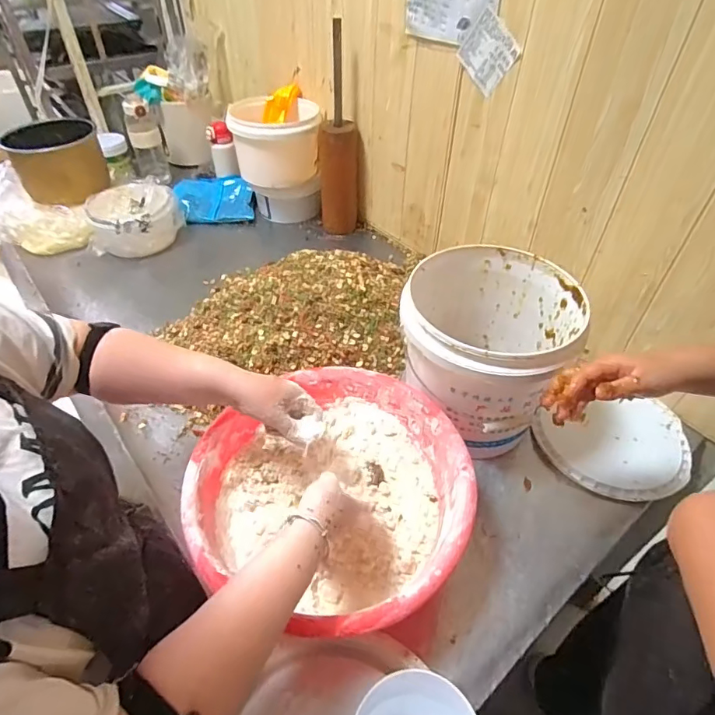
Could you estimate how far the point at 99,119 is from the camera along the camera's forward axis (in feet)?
4.990

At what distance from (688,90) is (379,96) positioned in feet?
2.011

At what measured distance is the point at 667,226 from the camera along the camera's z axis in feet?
2.350

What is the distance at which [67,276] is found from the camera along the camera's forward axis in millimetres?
1131

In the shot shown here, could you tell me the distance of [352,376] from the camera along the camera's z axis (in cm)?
74.9

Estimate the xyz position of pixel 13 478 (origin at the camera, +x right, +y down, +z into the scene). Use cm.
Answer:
(-29.0, 10.1, 39.8)

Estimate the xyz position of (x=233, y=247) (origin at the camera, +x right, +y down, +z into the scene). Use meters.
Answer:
(-0.333, -0.293, 1.259)

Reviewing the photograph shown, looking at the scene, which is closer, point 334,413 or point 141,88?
point 334,413

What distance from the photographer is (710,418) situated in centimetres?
82.3

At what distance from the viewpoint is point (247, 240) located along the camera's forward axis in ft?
4.209

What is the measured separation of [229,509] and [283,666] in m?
0.205

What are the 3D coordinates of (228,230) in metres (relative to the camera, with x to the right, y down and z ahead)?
(-0.355, -0.348, 1.296)

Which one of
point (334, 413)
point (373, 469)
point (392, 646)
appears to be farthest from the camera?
point (334, 413)

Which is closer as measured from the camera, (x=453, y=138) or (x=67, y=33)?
(x=453, y=138)

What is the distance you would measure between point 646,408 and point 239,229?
3.456 ft

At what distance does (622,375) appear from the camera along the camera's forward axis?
55.1 cm

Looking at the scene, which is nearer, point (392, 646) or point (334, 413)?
point (392, 646)

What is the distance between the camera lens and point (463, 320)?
875 millimetres

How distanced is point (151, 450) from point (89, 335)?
0.911ft

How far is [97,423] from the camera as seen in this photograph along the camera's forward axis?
2.655 ft

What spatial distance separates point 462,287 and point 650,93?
36.9 cm

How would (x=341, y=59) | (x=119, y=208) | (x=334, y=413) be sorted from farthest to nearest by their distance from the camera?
(x=119, y=208), (x=341, y=59), (x=334, y=413)

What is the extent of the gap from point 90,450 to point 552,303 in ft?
2.196
